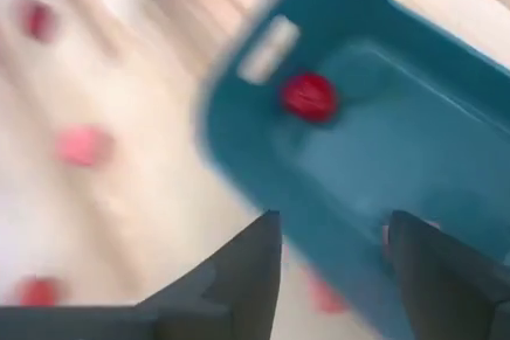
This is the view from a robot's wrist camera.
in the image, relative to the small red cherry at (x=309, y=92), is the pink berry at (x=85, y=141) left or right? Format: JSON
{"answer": "left"}
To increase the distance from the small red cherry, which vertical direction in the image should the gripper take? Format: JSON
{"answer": "down"}
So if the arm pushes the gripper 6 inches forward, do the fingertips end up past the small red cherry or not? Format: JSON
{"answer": true}
